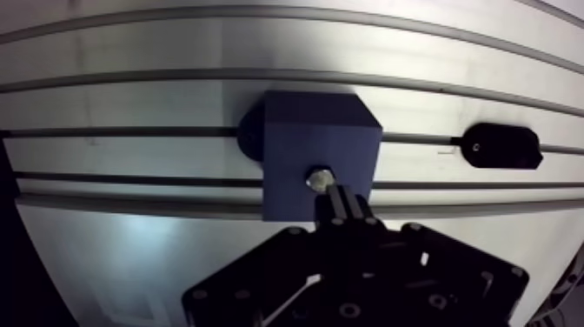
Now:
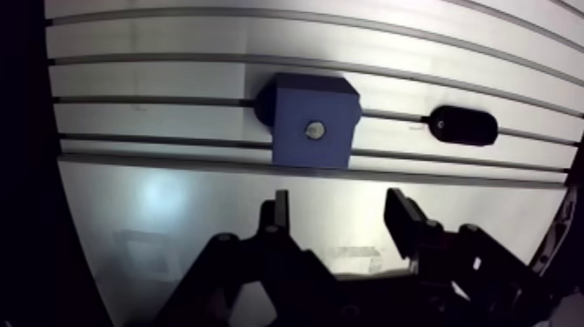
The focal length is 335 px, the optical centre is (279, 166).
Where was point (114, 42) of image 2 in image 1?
[59, 62]
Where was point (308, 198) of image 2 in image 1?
hidden
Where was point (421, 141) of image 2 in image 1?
[452, 167]
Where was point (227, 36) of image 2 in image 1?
[195, 45]
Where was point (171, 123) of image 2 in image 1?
[136, 159]
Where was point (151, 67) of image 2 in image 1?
[105, 91]
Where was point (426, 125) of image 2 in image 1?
[458, 148]
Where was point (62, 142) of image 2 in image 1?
[18, 181]
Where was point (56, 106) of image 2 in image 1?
[5, 141]
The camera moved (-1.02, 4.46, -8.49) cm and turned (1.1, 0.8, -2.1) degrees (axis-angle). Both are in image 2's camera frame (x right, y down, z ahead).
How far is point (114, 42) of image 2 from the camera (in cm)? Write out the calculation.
In image 1: (59, 62)
Lens distortion: too large to triangulate
Depth ≈ 32.2 cm
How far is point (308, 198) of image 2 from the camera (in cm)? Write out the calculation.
In image 1: hidden, so can't triangulate
Depth ≈ 41.2 cm
